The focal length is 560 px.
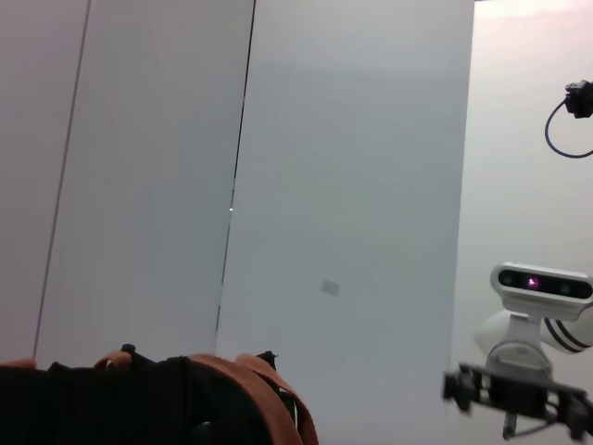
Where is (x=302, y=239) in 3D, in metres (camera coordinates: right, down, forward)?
(0.020, 0.024, 0.949)

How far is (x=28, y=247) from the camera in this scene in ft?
1.923

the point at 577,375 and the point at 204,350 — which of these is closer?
the point at 204,350

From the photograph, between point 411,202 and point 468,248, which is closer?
point 411,202

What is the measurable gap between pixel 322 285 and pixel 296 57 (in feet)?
1.326

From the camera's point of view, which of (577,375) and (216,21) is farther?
(577,375)

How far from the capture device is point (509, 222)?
156.7 centimetres

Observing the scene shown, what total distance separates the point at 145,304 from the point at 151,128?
0.238 metres

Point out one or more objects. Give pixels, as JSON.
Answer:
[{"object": "bag", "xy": [139, 403]}]

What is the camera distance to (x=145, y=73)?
745mm

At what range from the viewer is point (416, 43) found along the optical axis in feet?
3.151

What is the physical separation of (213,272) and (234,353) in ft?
0.457

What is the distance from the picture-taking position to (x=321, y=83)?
986 millimetres

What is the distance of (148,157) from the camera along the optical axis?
0.757 meters

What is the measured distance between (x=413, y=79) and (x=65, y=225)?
613 millimetres

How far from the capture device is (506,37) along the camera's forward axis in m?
1.634

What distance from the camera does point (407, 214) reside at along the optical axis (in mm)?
924

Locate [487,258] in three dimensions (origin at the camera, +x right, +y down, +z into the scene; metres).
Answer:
(0.546, 0.092, 1.572)
